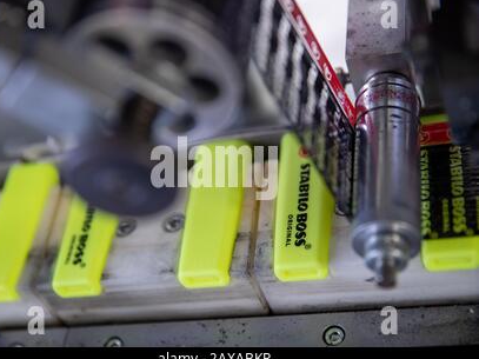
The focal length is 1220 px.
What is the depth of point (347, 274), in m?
0.609
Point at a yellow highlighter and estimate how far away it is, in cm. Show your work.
Position in the image: (213, 213)
Edge pixels: (199, 287), (227, 140)
Apparent span = √((227 - 199)² + (287 - 140)²) = 150 px
True span ≈ 8.0 cm
Distance from the camera = focal length · true span / apparent span = 1220 · 8.0 / 150 = 65.1 cm
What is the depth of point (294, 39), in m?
0.573
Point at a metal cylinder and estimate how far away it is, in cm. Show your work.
Position in the image: (387, 177)
Edge pixels: (385, 285), (387, 73)
Apparent span = √((387 - 385)² + (285 - 73)²) = 212 px
True span ≈ 9.3 cm
Distance from the camera = focal length · true span / apparent span = 1220 · 9.3 / 212 = 53.5 cm
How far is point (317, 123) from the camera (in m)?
0.570
